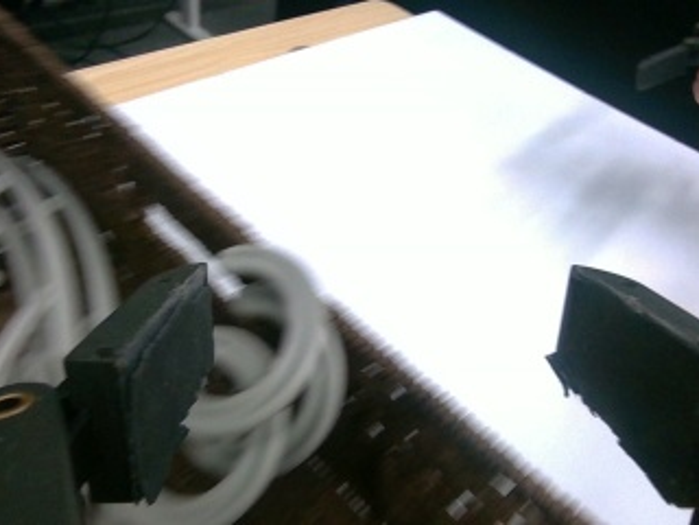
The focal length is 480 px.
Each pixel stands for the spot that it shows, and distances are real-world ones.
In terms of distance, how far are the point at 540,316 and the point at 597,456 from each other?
0.102 meters

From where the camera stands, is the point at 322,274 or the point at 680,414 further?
the point at 322,274

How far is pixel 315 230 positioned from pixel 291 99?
7.13 inches

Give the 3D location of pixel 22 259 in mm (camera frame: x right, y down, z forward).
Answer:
(-160, -2, 229)

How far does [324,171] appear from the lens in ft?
1.344

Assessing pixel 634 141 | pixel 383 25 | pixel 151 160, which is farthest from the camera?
pixel 383 25

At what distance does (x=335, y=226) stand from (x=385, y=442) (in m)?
0.211

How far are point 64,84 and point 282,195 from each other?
0.181 meters

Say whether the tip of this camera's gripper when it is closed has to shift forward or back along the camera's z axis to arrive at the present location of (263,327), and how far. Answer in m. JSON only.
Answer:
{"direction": "forward", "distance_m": 0.063}

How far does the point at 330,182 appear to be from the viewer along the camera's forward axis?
1.321 ft

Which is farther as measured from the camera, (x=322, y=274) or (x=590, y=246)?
(x=590, y=246)

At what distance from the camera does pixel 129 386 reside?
6.5 centimetres

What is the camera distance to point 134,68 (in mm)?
488

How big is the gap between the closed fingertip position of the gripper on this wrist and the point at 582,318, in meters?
0.043

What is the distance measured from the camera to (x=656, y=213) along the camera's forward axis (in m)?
0.478

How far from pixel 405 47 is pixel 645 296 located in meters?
0.597

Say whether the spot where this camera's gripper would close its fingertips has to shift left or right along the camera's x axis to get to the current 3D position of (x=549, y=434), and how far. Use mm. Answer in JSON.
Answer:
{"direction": "right", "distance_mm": 114}

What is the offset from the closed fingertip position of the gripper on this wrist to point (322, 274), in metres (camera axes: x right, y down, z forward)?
(-0.028, 0.001, 0.222)

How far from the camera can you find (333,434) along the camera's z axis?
0.695ft

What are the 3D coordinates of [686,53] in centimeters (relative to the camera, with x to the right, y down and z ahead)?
(28.2, -17.5, 39.6)

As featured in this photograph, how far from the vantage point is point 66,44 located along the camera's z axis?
173.0cm

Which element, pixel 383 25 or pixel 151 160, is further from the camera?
pixel 383 25

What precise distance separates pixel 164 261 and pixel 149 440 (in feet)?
0.603

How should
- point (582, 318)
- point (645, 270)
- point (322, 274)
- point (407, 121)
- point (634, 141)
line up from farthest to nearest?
1. point (634, 141)
2. point (407, 121)
3. point (645, 270)
4. point (322, 274)
5. point (582, 318)

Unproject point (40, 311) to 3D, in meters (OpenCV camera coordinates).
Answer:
(-0.136, 0.022, 0.205)

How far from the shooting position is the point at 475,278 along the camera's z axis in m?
0.364

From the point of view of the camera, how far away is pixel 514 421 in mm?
292
